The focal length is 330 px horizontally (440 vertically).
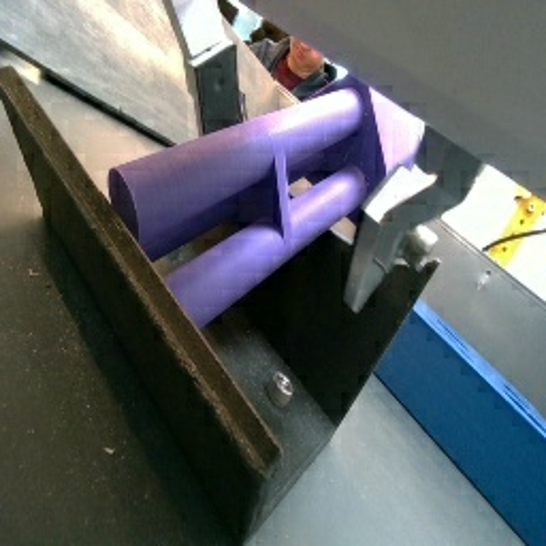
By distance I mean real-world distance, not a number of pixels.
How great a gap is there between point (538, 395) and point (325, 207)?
486mm

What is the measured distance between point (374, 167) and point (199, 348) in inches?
4.62

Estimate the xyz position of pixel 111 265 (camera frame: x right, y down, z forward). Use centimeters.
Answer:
(-3.4, -0.1, 7.3)

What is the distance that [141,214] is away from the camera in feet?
0.27

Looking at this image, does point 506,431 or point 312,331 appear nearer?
point 312,331

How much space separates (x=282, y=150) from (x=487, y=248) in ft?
1.81

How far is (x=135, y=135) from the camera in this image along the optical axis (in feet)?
1.05

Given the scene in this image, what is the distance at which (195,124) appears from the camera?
41.0 centimetres

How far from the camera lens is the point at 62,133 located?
0.20 metres

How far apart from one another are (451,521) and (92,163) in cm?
25.1

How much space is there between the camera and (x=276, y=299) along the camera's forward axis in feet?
0.53

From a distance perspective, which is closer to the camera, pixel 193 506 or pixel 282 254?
pixel 193 506

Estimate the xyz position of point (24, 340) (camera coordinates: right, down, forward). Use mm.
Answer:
(-64, 13, 87)

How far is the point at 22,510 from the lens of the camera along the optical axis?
62mm

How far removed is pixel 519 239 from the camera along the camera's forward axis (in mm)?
525

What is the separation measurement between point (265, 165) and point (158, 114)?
0.925 ft

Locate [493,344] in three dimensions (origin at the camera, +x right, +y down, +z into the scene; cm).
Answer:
(32.9, 7.8, 47.7)

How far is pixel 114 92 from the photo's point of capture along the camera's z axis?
1.014ft

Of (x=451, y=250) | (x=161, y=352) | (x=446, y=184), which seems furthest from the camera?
(x=451, y=250)

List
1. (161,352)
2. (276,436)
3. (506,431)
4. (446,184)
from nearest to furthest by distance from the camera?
(161,352)
(446,184)
(276,436)
(506,431)

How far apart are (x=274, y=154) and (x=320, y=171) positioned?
5.0cm

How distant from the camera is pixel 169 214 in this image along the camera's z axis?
8.9 centimetres

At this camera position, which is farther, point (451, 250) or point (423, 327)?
point (451, 250)
